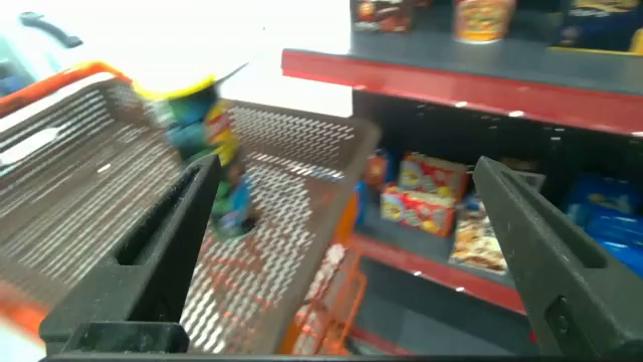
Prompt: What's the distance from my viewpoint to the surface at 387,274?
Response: The surface at 387,274 sits about 105.3 cm away.

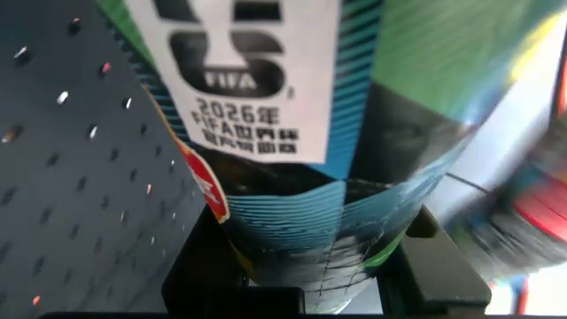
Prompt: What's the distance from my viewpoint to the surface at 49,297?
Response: The surface at 49,297 sits about 18.9 cm away.

